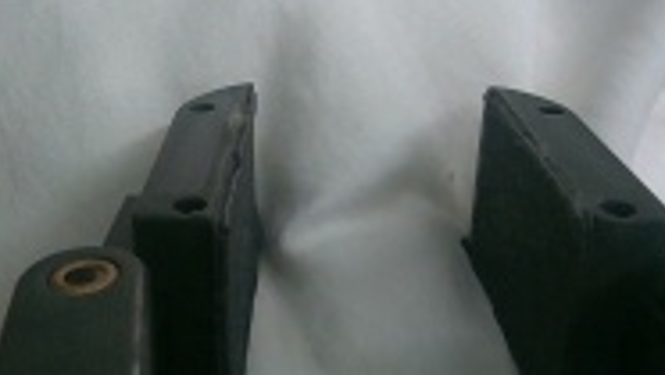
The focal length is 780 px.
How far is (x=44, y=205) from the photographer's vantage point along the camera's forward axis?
0.105 metres

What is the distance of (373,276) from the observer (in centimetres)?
10.6

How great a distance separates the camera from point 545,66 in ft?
0.471

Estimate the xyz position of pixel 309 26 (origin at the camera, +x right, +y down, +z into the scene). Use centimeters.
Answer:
(-0.4, -2.5, 11.8)

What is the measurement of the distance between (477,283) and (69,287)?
0.058 meters

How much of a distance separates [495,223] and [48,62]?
0.067 metres

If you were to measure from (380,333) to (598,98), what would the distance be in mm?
64

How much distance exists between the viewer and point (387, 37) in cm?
12.1

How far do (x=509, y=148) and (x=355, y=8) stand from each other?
0.038m

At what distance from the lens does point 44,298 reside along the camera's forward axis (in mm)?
68

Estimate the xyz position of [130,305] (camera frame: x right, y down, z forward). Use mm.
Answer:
(-18, 10, 67)

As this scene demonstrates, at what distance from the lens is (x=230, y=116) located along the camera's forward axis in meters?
0.096

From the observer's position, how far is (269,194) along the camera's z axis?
0.116 metres

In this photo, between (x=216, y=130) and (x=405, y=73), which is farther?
(x=405, y=73)

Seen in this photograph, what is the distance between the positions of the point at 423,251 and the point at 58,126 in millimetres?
54

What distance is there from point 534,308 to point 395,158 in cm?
3.6

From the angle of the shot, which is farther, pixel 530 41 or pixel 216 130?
pixel 530 41

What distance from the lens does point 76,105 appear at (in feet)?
0.357

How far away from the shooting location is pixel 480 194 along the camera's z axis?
0.352 feet

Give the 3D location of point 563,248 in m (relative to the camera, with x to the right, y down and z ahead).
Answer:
(0.023, 0.006, 0.080)
